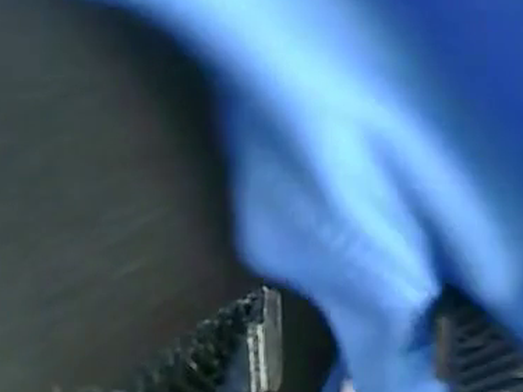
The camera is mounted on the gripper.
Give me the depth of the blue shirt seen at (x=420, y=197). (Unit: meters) 0.129m.
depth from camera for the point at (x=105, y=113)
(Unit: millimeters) 145mm.
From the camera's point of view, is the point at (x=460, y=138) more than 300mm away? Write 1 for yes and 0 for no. 0
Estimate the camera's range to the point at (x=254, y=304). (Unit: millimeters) 124mm.
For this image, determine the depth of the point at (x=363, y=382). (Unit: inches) 5.7in.
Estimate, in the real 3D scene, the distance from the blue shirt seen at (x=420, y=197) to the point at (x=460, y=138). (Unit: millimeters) 14mm.
